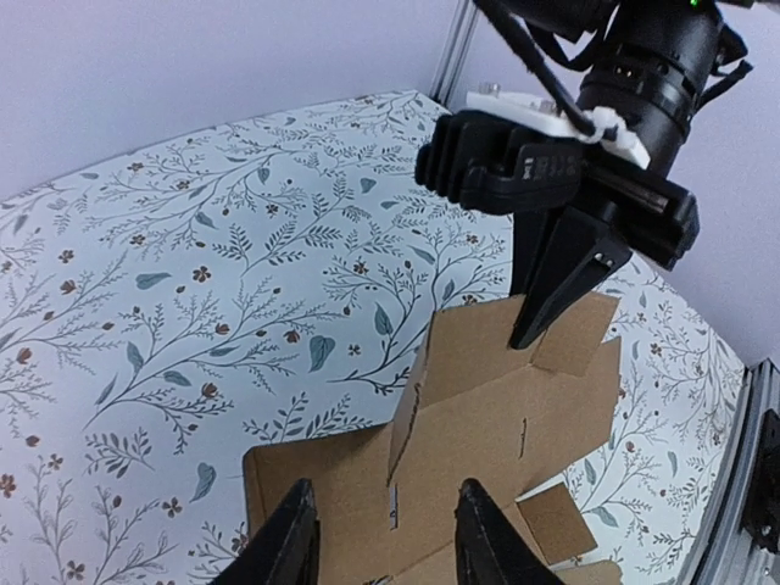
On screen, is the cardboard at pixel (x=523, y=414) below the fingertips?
No.
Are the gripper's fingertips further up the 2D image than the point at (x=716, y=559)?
Yes.
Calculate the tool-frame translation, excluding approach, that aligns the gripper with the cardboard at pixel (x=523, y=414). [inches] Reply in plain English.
The in-plane displacement from the gripper axis to the cardboard at pixel (x=523, y=414) amounts to 3.2 in right and 3.1 in down.
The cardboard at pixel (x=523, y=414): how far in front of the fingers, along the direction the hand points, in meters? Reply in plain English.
Moving straight along its axis, the tool tip reaches the level of the cardboard at pixel (x=523, y=414) after 0.114 m.
